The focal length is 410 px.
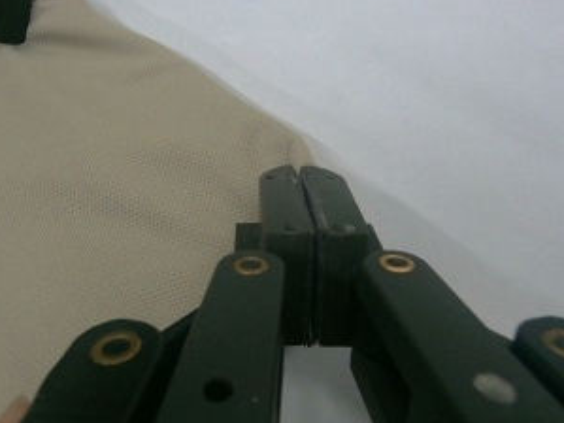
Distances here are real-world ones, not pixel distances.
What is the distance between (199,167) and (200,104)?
0.027 meters

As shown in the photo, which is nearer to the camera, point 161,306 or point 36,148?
point 161,306

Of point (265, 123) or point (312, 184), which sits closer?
point (312, 184)

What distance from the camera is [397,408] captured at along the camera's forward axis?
2.63 inches

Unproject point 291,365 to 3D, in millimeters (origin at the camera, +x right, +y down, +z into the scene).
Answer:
(2, 36, 95)

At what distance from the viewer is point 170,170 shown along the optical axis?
11.6 cm

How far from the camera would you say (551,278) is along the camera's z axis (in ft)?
0.313

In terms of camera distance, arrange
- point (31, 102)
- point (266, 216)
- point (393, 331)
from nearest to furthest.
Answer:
point (393, 331) < point (266, 216) < point (31, 102)

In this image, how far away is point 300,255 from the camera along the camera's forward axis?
0.259ft

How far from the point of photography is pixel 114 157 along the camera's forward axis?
0.400 feet

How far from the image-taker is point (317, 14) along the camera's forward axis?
0.150 meters

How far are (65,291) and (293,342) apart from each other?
0.202 ft

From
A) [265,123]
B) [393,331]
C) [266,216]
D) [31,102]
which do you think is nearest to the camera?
[393,331]

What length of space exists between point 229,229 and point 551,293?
77 millimetres

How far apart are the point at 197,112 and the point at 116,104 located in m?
0.032

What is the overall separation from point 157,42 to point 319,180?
9.2 cm

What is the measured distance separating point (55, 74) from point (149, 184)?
7.5cm

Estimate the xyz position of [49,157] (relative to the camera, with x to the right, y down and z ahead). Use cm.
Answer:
(-7.4, -1.7, 12.8)

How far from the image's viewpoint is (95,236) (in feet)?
0.361

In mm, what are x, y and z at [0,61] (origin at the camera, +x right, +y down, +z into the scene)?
(-113, -60, 160)

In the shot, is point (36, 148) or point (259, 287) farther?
point (36, 148)

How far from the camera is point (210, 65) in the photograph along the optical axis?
0.492 feet

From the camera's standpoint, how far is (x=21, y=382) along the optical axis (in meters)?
0.096
